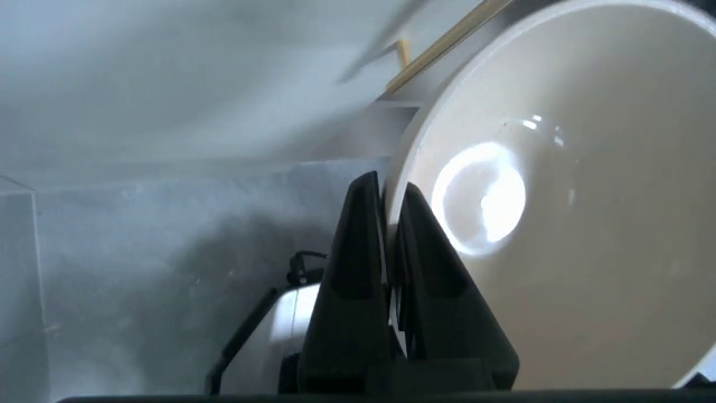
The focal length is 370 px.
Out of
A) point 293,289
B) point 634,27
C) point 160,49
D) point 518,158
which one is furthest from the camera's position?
point 293,289

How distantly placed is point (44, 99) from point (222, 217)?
494mm

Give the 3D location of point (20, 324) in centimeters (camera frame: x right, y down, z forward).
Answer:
(-49.0, 17.1, 52.8)

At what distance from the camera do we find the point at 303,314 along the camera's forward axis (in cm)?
56.2

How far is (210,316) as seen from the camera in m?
0.717

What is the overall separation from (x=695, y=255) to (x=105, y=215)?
0.773m

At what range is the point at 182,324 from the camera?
694mm

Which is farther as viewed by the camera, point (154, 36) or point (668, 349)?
point (154, 36)

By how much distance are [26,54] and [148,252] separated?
53.8cm

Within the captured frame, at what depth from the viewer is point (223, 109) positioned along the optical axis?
0.342 metres

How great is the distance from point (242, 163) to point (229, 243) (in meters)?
0.228

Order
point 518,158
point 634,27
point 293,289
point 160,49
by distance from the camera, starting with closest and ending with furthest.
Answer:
point 634,27, point 518,158, point 160,49, point 293,289

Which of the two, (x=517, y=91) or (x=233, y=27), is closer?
(x=517, y=91)

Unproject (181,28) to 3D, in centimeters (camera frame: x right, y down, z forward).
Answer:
(-10.1, -10.4, 21.1)

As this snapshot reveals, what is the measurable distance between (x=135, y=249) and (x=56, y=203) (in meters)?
0.145

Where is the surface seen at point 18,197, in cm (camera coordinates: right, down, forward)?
(-52.2, -1.4, 55.8)

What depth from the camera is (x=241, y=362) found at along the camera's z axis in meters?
0.526

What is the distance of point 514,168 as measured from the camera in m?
0.167

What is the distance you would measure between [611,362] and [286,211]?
0.703 meters

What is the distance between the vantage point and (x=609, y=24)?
0.114 meters

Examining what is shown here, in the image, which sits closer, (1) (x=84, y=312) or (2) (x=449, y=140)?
(2) (x=449, y=140)

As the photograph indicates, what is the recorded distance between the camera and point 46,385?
59.0 centimetres

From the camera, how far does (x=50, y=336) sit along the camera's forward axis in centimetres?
60.4
